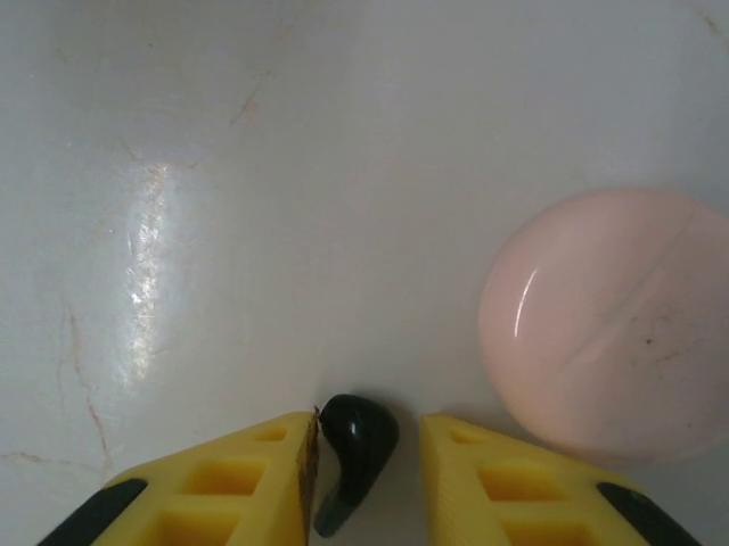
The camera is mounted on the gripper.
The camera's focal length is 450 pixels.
From the camera, how far is the spot at pixel x=363, y=438? A rough figure will do. It's about 9 centimetres away.
Checking: how far is the spot at pixel x=99, y=178 from my camera right now? A rough figure will do. Looks like 10 centimetres.
How far away does the spot at pixel x=129, y=204 sit from the point where this was shot? A rough figure will do. Depth: 10 centimetres.
distance the spot at pixel x=476, y=348 and the spot at pixel x=129, y=204
A rough figure will do. roughly 8 centimetres
need distance the spot at pixel x=174, y=21 to the spot at pixel x=472, y=425
A rough figure will do. roughly 10 centimetres
What's the depth to the spot at pixel x=467, y=280? A rough figure will do. Around 9 centimetres.
